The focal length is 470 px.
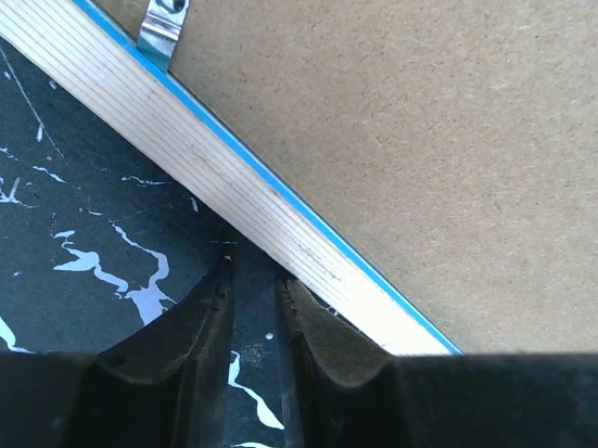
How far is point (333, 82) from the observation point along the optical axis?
11.2cm

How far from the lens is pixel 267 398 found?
0.188 meters

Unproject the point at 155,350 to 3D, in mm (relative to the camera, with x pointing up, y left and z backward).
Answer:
(-22, 24, -78)

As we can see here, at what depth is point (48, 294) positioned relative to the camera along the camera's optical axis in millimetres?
138

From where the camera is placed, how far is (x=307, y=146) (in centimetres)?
12.1

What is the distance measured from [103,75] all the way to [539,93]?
0.349 feet

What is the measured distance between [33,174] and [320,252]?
0.258 feet

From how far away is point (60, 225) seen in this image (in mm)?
126

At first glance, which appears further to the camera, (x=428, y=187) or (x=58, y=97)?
(x=428, y=187)

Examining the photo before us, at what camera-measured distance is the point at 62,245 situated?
0.425 feet

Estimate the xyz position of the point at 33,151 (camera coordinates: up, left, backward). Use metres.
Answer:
(0.018, 0.068, -0.113)

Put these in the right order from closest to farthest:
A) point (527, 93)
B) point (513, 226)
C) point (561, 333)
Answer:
point (527, 93), point (513, 226), point (561, 333)

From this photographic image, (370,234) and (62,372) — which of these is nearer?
(62,372)

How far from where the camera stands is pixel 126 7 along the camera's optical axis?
0.308 ft

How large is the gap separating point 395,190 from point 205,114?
0.192 feet

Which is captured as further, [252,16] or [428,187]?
[428,187]

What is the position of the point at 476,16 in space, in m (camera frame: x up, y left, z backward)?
(0.048, -0.041, -0.110)

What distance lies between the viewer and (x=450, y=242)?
0.148 metres

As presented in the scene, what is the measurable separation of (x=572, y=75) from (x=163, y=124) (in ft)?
0.336

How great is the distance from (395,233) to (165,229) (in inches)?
2.67

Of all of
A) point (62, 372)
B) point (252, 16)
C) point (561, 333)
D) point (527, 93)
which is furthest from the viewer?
point (561, 333)

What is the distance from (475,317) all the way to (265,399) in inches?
3.38

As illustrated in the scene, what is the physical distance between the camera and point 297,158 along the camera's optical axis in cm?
12.2
